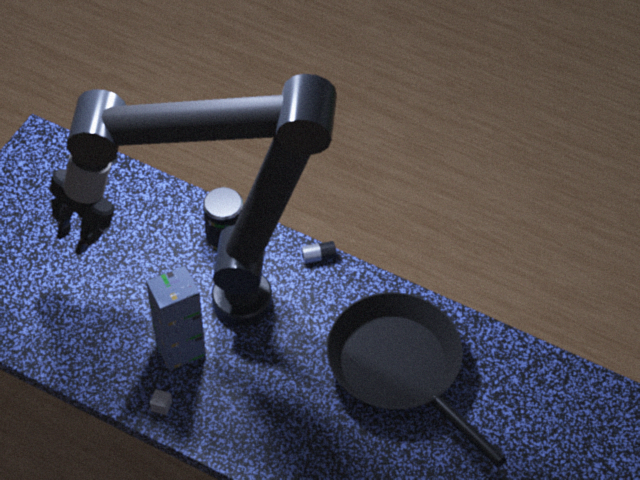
Q: How far away from the viewer does the surface at column 332, row 247 sit?
A: Maybe 2.62 m.
Q: Judging from the image, how far is the can located at column 220, row 212 from the block located at column 160, row 402?
A: They're about 0.37 m apart.
Q: Calculate the distance from the pan located at column 401, row 357 to the box located at column 176, row 317.
A: The distance is about 0.42 m.
Q: What's the distance from my viewpoint to the block located at column 160, row 402?
A: It's about 2.43 m away.
Q: Measure the surface at column 241, row 278 to the surface at column 332, row 247, straight line.
A: The distance is about 0.25 m.
Q: Find the depth of the can located at column 220, row 212.
A: 2.56 m or so.
